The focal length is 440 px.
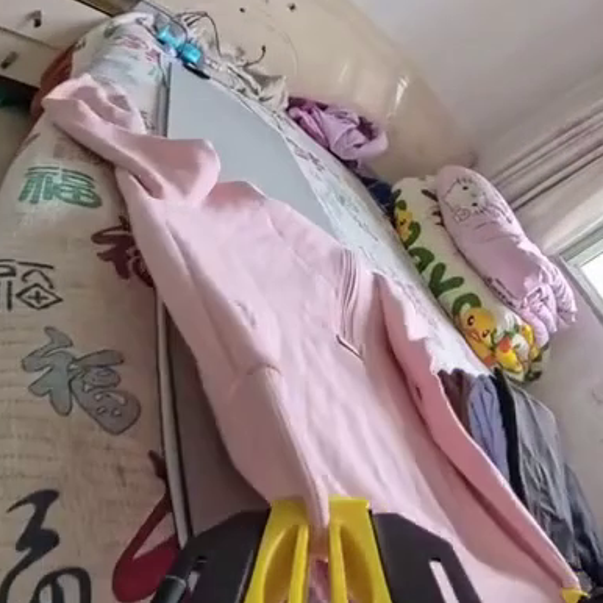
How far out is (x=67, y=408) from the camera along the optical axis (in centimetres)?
29.2

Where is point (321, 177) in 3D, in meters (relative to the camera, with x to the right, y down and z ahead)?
(0.069, -0.483, 1.736)

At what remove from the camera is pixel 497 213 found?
80.56 inches

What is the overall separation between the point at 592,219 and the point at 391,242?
4.525 feet

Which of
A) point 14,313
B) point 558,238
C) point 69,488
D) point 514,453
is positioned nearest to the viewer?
point 69,488

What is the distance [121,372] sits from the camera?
34.9cm

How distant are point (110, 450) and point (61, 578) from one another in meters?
0.101

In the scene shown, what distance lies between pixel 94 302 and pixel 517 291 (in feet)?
5.674

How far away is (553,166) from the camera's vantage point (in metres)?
2.531

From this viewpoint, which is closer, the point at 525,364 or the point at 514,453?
the point at 514,453

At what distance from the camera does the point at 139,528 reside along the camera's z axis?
250mm

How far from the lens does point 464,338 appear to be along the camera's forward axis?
182.0cm

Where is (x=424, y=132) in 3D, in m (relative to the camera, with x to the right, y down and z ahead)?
(0.781, -1.194, 2.953)

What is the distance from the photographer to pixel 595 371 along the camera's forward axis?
2.041 metres

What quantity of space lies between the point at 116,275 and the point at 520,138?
10.269ft

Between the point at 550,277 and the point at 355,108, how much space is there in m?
1.567

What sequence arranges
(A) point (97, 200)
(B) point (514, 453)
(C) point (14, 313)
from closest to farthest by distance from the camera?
(C) point (14, 313) → (A) point (97, 200) → (B) point (514, 453)

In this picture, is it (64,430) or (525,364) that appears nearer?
(64,430)

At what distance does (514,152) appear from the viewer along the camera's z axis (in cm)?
280.2

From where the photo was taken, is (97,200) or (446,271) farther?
(446,271)

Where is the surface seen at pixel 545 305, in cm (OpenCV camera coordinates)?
(107.0, -5.4, 182.6)

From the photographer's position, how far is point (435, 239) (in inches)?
82.59

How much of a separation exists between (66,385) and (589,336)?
2.542 m
